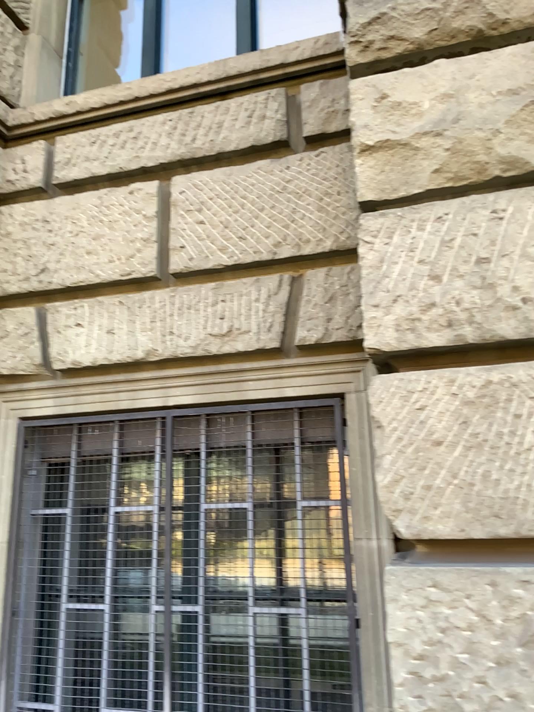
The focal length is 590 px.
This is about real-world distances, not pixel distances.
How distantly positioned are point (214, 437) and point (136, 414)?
334 mm

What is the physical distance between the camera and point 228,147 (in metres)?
2.45

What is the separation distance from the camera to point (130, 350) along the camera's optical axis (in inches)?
92.4

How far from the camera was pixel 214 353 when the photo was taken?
7.43 ft

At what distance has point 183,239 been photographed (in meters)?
2.41

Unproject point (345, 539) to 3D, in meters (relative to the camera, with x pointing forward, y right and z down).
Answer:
(2.03, 0.27, 0.66)

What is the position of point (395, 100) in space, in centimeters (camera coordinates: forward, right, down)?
(189, 41, -80)

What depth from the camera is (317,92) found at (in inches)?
95.7

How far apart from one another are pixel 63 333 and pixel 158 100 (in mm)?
1116

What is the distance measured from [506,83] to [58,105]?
6.59 feet

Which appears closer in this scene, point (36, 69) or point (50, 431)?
point (50, 431)

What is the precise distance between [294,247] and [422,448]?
0.99 meters

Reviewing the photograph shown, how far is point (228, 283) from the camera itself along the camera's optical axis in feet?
7.64

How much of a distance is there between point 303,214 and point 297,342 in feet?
1.65

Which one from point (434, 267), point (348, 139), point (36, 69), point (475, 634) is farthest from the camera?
point (36, 69)

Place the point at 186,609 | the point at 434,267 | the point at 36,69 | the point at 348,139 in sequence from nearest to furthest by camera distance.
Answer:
the point at 434,267, the point at 186,609, the point at 348,139, the point at 36,69

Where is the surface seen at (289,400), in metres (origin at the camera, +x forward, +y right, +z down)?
(2.25, 0.09, 0.20)

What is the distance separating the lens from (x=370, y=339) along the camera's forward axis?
5.52 ft

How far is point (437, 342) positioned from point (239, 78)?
155cm

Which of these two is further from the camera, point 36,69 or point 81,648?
point 36,69

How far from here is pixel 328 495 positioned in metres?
2.11

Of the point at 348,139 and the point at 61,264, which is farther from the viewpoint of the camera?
the point at 61,264

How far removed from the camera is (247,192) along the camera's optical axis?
2371mm
